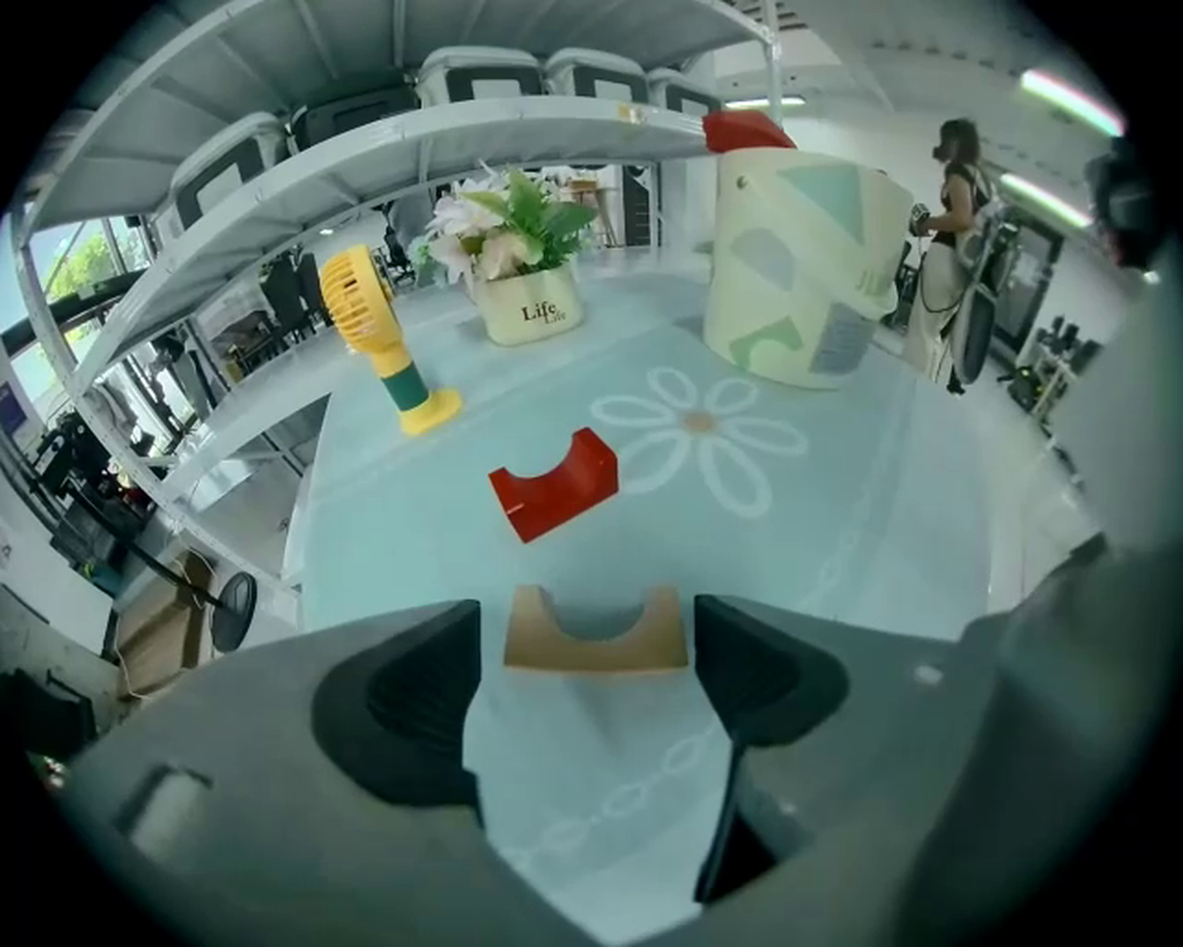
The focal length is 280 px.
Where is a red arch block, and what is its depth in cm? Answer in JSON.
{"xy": [553, 487], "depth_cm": 14.6}
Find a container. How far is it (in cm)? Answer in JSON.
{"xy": [806, 270], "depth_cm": 14.9}
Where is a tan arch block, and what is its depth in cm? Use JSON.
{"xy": [597, 655], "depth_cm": 7.6}
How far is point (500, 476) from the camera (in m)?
0.14
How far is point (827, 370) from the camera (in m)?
0.20
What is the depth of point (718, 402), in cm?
20.8
